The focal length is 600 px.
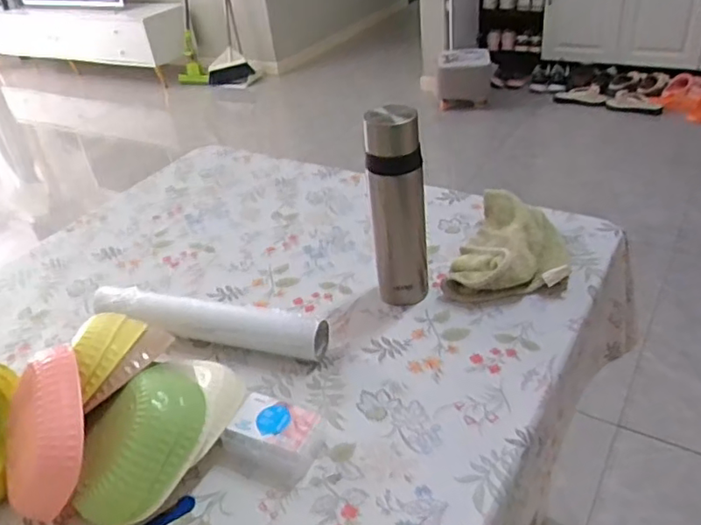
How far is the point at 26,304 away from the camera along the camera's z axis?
83.4cm

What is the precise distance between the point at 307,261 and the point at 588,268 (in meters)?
0.376

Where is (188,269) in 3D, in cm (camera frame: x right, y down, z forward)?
(-23.7, 1.0, 87.1)

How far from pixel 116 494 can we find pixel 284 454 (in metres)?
0.146

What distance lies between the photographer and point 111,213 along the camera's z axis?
1028 mm

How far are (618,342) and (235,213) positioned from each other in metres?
0.631

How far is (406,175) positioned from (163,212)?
0.518 meters

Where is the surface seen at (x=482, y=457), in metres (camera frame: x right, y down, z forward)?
(0.123, 0.181, 0.553)

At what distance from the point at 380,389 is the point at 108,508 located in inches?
11.09

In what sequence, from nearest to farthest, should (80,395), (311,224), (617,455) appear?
1. (80,395)
2. (311,224)
3. (617,455)

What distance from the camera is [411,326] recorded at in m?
0.711

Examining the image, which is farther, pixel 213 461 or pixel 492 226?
pixel 492 226

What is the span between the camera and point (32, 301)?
840 mm

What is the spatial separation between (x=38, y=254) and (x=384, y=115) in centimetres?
62.8

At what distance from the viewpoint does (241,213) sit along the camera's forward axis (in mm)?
986

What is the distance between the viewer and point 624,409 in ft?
4.734

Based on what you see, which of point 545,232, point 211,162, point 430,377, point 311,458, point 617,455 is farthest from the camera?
point 617,455

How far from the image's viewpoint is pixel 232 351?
71.0 cm

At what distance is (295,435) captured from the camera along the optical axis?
1.824 ft

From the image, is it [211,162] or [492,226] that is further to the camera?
[211,162]

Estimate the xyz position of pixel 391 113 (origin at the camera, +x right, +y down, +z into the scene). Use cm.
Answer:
(4.4, -15.8, 63.0)

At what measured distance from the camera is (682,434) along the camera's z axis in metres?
1.349

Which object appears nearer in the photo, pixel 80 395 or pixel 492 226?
pixel 80 395
